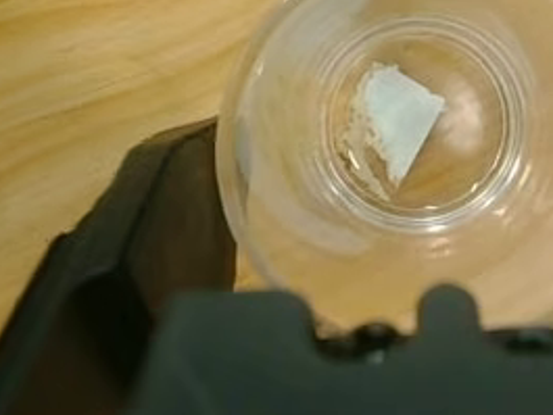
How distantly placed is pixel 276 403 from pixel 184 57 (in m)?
0.145

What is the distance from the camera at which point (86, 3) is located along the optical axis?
18.4 cm

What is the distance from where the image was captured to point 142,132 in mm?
190

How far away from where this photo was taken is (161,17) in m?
0.182

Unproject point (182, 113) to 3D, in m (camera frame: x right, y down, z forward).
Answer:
(-0.026, -0.027, 0.187)

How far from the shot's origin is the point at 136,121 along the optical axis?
18.9 cm

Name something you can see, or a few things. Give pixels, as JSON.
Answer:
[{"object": "small clear glass cup", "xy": [433, 130]}]

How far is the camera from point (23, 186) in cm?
19.8

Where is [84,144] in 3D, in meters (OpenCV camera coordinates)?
(-0.053, -0.018, 0.193)

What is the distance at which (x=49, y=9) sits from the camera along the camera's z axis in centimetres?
18.6

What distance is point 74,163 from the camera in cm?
19.5

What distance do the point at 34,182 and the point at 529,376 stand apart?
17.4 cm

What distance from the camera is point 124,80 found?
18.7cm

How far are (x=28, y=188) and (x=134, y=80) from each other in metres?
0.044

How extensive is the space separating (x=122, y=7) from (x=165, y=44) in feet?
0.050
